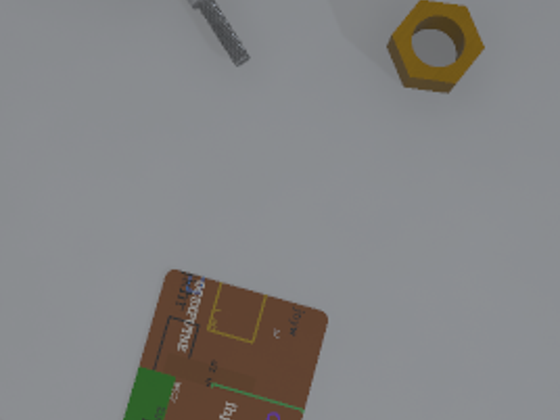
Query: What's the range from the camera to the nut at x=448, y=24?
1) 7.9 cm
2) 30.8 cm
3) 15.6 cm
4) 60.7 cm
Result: 2
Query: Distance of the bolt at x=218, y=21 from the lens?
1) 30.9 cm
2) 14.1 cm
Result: 1
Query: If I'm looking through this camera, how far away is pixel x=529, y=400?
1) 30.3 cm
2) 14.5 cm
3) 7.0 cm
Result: 1
